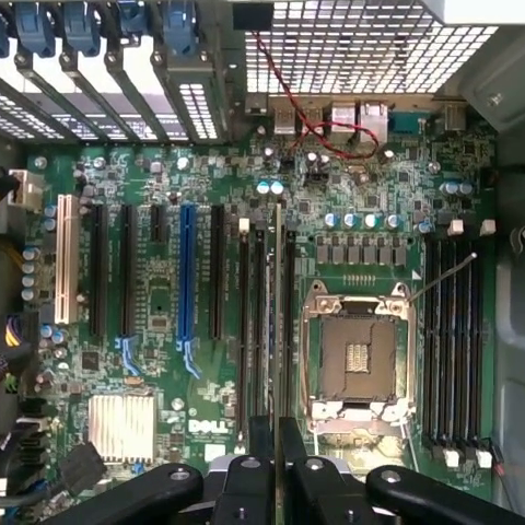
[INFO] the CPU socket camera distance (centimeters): 29.0
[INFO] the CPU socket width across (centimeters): 7.6
